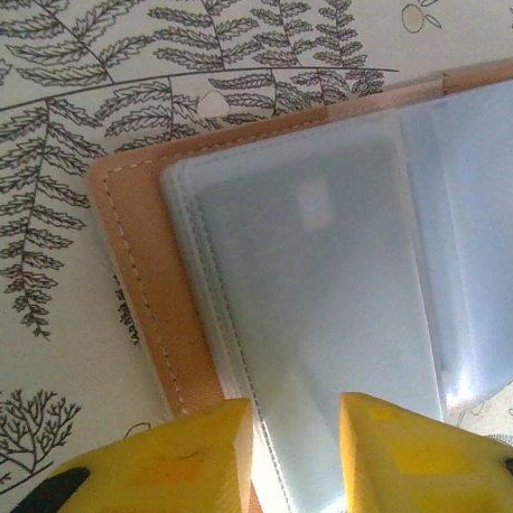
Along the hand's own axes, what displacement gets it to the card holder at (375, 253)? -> 20 mm right; 25 mm up; 29 mm forward
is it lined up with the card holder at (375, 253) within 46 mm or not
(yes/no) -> Yes
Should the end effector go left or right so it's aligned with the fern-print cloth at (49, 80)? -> Left
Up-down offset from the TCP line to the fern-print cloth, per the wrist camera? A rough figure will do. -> 66 mm up
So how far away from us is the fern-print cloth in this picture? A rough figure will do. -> Approx. 82 mm
